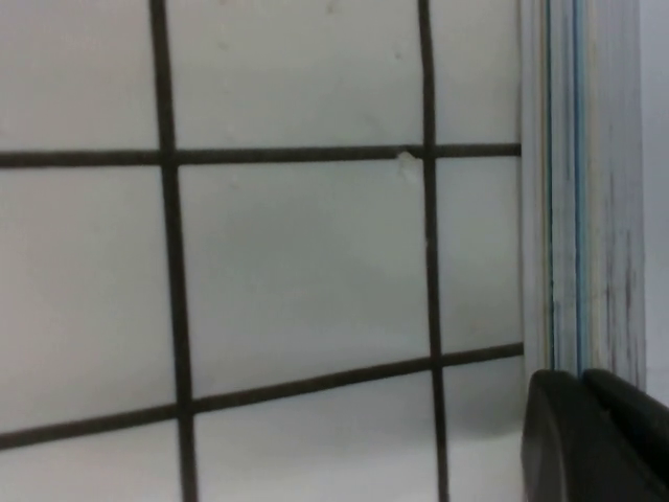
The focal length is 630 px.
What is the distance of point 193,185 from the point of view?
120mm

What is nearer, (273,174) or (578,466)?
(578,466)

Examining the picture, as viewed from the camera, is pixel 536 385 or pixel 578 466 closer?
pixel 578 466

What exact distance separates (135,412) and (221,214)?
0.04 meters

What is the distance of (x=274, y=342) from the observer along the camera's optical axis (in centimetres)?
12.6

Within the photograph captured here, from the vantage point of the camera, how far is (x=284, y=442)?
0.417ft

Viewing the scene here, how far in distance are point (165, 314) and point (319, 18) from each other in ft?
0.22

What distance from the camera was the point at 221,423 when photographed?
12.2 centimetres

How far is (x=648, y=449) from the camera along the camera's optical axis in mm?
88

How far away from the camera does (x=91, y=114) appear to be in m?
0.11

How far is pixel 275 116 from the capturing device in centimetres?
12.6

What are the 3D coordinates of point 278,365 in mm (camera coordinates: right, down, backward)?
(-10, 21, -127)

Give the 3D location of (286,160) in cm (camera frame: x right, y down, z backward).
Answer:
(-0.9, -2.0, -12.7)

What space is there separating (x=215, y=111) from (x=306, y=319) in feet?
0.15

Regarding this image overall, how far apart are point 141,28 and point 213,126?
21 mm

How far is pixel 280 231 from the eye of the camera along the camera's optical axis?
0.13 metres

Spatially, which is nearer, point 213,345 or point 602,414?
point 602,414

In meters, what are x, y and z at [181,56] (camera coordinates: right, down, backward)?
(-0.028, -0.038, -0.119)

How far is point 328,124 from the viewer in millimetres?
131

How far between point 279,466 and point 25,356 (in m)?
0.05
